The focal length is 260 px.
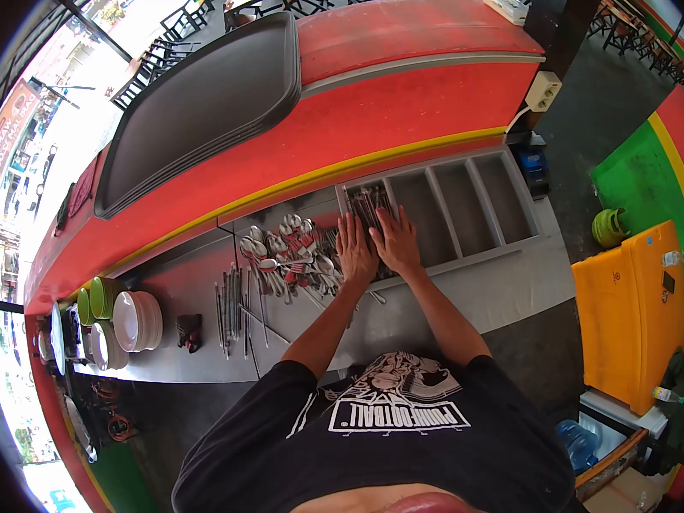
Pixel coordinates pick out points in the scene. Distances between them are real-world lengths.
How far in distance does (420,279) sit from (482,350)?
19.3 centimetres

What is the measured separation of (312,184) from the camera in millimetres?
668

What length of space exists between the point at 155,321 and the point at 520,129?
1.369 m

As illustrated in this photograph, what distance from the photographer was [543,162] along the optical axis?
0.546 m

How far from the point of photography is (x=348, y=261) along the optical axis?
587 mm

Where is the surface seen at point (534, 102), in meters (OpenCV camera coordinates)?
(0.436, -0.361, 0.403)

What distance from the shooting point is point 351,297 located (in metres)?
0.525

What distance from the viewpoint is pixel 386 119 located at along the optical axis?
503 mm

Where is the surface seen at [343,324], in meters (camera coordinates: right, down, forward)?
(0.002, 0.130, 0.494)

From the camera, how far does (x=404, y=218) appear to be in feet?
1.970

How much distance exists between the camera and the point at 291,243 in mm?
709

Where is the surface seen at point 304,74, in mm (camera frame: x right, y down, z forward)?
(-69, -313, 369)

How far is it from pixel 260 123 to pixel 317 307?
51.9 centimetres

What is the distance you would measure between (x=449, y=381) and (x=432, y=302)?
0.167 metres

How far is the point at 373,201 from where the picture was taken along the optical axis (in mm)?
643

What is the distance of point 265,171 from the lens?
0.615 metres

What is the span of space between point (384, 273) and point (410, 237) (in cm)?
10.5
